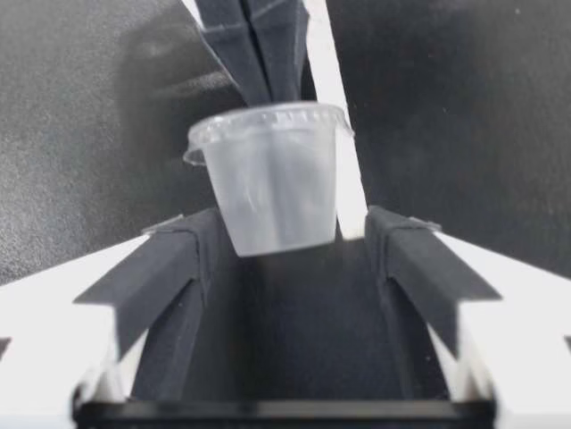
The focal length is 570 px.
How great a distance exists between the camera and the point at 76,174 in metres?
0.20

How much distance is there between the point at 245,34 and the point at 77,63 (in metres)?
0.11

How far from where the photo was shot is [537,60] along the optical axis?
175mm

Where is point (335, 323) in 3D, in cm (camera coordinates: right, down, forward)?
(1.5, 2.8, 16.1)

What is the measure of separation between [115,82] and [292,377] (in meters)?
0.12

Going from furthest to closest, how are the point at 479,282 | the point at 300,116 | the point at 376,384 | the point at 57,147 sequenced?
the point at 57,147 > the point at 376,384 > the point at 300,116 > the point at 479,282

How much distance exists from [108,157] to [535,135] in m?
0.14

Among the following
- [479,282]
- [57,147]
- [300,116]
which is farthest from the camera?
[57,147]

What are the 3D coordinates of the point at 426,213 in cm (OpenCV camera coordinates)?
(4.2, -0.3, 16.6)

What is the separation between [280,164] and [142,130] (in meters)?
0.09

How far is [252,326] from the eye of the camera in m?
0.17

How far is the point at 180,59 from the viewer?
205 millimetres

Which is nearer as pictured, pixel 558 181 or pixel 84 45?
pixel 558 181

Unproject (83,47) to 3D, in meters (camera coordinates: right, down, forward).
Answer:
(-0.076, -0.066, 0.216)

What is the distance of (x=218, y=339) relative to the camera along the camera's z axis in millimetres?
167

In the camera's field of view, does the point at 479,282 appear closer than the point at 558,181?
Yes

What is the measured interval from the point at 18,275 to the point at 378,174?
0.12m

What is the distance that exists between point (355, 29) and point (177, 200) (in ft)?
0.28

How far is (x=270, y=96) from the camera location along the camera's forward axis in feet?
0.45

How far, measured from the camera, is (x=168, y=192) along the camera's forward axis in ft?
0.61

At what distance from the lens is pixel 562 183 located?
0.16 m

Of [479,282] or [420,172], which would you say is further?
[420,172]

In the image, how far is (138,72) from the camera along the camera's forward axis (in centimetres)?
20.6
